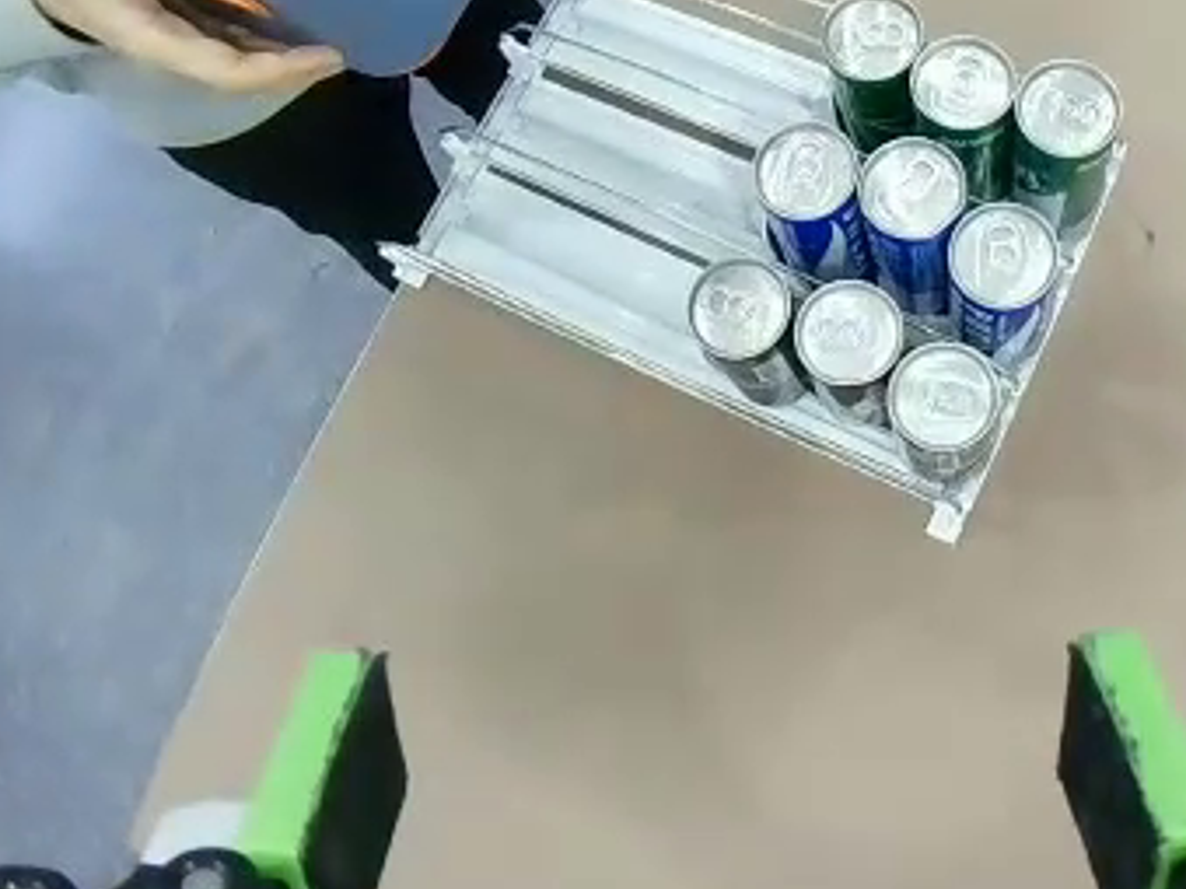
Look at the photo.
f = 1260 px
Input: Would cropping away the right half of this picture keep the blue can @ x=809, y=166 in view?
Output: no
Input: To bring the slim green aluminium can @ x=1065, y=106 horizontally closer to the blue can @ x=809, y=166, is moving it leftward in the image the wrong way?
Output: no
